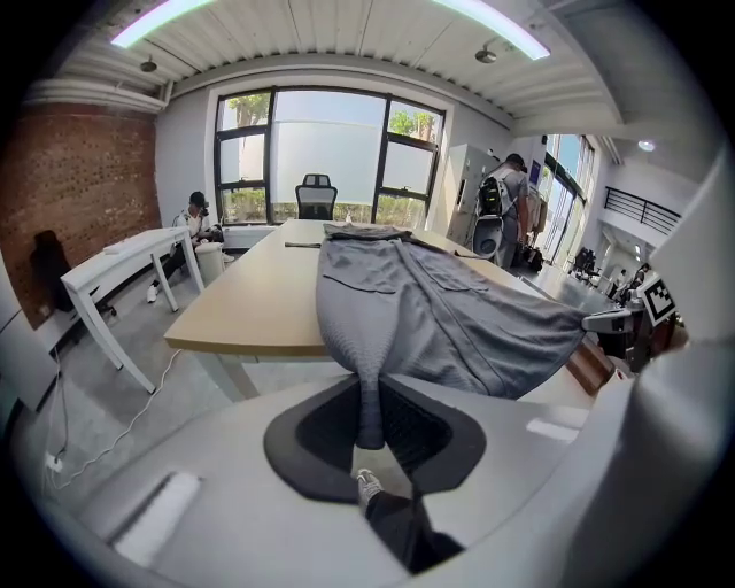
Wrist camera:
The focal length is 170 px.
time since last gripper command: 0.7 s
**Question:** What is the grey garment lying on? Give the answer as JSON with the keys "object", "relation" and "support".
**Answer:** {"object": "grey garment", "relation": "on", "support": "table"}

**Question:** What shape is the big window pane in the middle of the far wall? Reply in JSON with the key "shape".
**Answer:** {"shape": "rectangular"}

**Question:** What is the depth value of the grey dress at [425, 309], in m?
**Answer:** 0.26 meters

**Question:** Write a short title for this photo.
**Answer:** Wrist view of a bright workroom

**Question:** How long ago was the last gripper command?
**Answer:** The last gripper command was 0.7 s ago.

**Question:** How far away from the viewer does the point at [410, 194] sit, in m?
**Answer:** 2.58 meters

